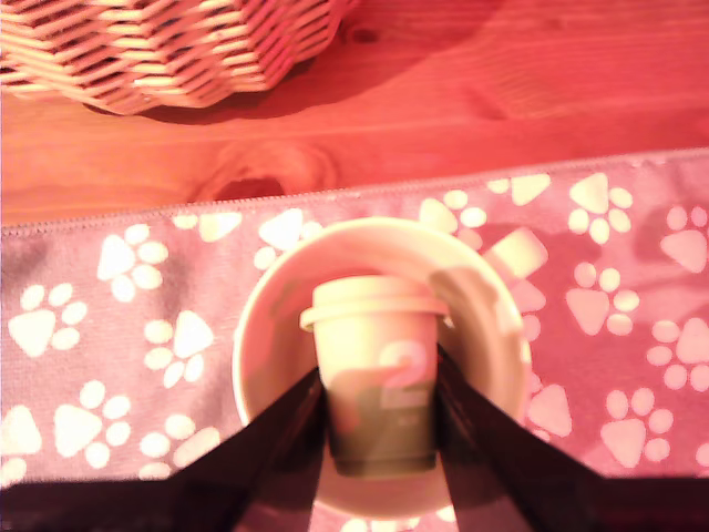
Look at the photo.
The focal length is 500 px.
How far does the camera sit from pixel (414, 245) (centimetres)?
15.3
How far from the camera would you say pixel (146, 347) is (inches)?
8.4
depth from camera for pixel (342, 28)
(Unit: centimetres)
25.2
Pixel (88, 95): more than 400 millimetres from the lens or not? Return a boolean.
False
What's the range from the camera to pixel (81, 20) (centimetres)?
15.7
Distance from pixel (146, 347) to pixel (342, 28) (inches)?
7.0
